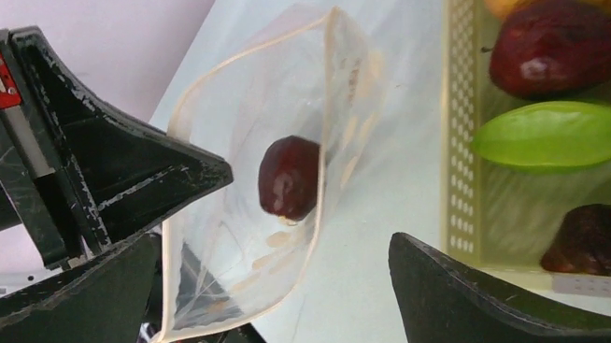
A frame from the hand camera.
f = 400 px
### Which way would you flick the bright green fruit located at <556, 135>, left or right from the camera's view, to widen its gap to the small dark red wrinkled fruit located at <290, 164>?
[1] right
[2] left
[1] right

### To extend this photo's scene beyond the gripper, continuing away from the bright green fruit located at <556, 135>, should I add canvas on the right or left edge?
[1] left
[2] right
[1] left

